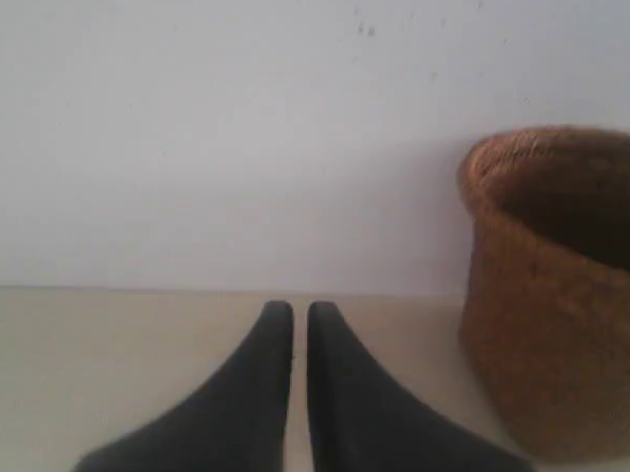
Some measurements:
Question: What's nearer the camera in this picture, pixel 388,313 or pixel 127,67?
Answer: Pixel 127,67.

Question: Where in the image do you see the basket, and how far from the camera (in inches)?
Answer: 564,306, 14.3 inches

